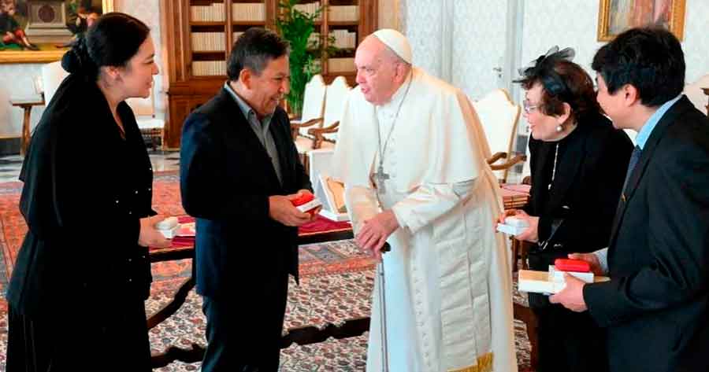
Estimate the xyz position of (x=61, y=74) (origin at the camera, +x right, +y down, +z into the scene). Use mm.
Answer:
(-3526, -1344, 8961)

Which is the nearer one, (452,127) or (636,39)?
(636,39)

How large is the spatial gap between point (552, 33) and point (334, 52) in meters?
3.64

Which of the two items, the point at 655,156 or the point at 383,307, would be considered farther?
the point at 383,307

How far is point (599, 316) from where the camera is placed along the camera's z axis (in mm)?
1758

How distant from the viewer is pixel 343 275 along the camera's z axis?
510 centimetres

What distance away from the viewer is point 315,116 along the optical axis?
8406mm

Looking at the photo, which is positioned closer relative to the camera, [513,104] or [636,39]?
[636,39]

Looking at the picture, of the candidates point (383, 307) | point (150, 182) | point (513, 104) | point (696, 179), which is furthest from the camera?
point (513, 104)

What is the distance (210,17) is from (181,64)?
79 centimetres

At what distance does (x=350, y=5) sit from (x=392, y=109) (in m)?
8.83

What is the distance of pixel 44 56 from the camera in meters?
9.86

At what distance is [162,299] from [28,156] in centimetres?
268

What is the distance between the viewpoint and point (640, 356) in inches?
69.1

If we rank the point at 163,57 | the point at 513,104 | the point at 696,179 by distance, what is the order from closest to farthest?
the point at 696,179
the point at 513,104
the point at 163,57

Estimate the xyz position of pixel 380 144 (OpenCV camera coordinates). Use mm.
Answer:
(95, -154, 2756)

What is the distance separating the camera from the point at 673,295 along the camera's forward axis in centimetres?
162

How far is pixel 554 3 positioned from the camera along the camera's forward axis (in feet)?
26.8

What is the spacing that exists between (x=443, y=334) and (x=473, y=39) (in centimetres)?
757

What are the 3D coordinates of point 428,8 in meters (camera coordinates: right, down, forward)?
(1.05, -2.54, 10.63)

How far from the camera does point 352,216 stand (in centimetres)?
277

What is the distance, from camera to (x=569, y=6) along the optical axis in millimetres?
7941

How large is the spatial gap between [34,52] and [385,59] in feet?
28.0
